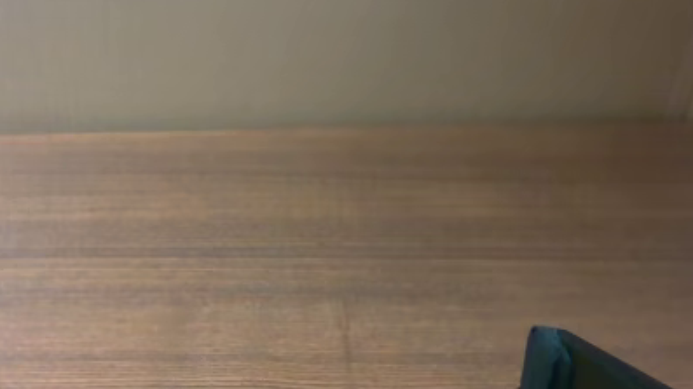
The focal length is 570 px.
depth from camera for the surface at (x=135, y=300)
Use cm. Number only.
37.2
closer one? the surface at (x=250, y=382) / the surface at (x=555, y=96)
surface at (x=250, y=382)
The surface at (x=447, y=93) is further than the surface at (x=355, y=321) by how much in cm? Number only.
28.6
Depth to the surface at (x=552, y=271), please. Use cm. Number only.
43.7
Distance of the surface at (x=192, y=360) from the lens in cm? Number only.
33.4
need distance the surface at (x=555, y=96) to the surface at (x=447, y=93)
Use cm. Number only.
12.8
